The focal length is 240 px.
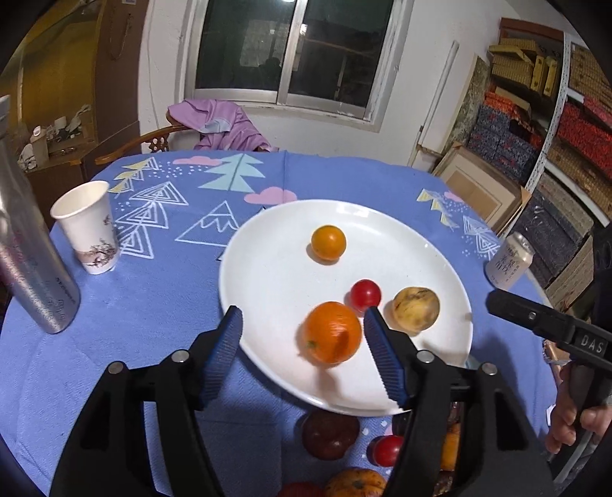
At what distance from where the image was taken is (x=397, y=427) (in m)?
0.138

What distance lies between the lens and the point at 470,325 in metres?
0.181

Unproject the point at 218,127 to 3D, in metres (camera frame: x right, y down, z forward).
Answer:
(-0.341, -0.501, 0.813)

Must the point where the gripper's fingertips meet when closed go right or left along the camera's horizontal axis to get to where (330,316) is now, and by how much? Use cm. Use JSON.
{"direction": "right", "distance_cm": 1.9}

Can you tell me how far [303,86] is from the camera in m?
1.100

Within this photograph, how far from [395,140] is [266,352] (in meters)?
1.484

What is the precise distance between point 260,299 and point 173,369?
0.460ft

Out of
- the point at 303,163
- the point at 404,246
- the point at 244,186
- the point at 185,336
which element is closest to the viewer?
the point at 185,336

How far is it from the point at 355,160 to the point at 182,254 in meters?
0.440

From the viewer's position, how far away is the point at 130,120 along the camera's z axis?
818 millimetres

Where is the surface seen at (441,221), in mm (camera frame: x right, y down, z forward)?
(268, -58, 396)

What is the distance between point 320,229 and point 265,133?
1129mm

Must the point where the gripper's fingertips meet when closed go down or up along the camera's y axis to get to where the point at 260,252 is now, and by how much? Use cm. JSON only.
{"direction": "up", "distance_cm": 3.4}

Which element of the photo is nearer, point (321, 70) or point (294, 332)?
point (294, 332)

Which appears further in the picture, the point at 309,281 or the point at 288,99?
the point at 288,99

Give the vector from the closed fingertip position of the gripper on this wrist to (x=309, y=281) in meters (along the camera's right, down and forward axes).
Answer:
(0.007, -0.005, 0.105)

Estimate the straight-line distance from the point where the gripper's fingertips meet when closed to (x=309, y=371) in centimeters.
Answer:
6.2

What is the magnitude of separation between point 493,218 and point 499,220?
40mm

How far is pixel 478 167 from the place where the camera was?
1.022 m

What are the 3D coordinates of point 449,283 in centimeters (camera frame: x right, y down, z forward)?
(17.3, 3.7, 23.6)

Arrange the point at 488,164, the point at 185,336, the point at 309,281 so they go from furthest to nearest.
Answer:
the point at 488,164 → the point at 309,281 → the point at 185,336

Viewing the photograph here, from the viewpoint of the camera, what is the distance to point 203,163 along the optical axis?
0.385 meters

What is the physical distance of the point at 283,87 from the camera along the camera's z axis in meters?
1.072

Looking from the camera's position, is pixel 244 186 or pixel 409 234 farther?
pixel 244 186

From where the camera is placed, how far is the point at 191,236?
25.5 centimetres

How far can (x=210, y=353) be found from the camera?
75 mm

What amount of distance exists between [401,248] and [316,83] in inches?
49.47
